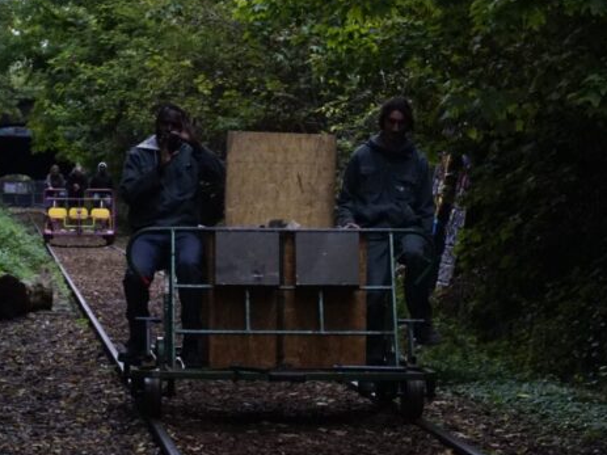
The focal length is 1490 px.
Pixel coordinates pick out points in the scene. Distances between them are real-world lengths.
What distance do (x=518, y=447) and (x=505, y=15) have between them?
9.69 feet

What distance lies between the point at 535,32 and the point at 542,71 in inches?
14.2

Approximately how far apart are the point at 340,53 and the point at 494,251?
114 inches

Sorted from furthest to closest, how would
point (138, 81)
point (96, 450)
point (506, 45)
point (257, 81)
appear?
point (138, 81) > point (257, 81) > point (506, 45) > point (96, 450)

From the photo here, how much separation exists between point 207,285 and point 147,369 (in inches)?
29.4

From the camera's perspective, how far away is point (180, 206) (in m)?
11.2

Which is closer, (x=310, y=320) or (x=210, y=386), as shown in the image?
(x=310, y=320)

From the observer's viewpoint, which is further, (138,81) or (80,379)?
(138,81)

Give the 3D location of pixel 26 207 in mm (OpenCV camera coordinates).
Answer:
(-13625, -969, 73087)

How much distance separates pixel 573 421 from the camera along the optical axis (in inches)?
434

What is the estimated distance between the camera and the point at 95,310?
65.0ft

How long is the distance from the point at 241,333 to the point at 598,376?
13.0ft

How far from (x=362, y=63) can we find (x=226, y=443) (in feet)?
15.9

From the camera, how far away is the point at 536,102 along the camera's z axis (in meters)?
11.6

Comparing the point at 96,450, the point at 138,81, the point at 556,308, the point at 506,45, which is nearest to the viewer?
the point at 96,450

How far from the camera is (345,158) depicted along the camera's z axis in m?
22.1

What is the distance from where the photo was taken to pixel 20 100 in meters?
67.1

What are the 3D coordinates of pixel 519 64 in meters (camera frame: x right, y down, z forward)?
(1.70, -1.28, 11.67)

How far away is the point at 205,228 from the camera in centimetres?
1058

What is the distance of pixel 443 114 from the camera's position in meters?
11.9

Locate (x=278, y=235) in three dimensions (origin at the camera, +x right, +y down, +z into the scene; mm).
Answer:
(-179, 56, 10681)

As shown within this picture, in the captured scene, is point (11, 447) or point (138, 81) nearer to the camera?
point (11, 447)

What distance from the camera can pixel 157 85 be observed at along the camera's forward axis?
95.0 ft
